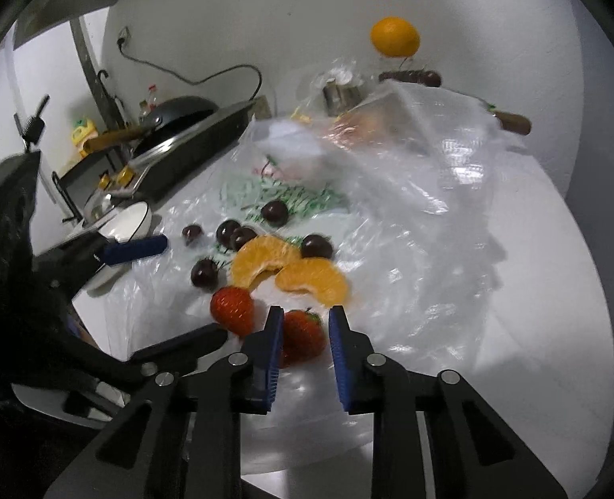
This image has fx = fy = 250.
* **the point at <111, 296> depth from viewpoint:** 24.1 cm.
* **distant one of the point at <438, 202>, the point at <150, 206>:** The point at <150, 206>.
* **the point at <376, 96> depth from viewpoint:** 12.4 cm.
* **the point at <227, 353> distance from viewpoint:** 15.6 cm.
* **farther target (the point at <325, 288>, the point at <319, 429>):** The point at <325, 288>.
* **true distance the point at <111, 296> to the point at <150, 206>:** 23.9 cm.
